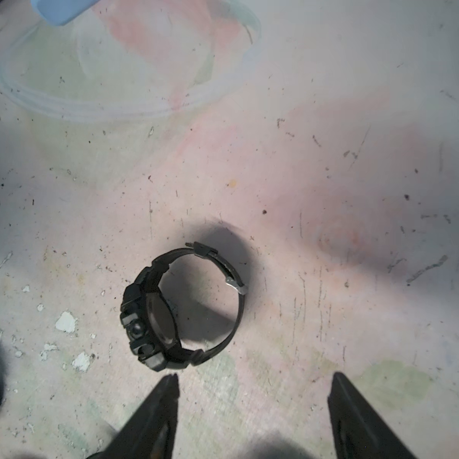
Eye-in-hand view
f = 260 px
Q: Which side would I find the chunky black watch at (147, 318) on relative to my fingers, left or right?
A: left
Q: Along the gripper's pointing direction, how far is the fingertip plane from the chunky black watch at (147, 318), in centimeters? Round it. Leave out the unit.
A: 6
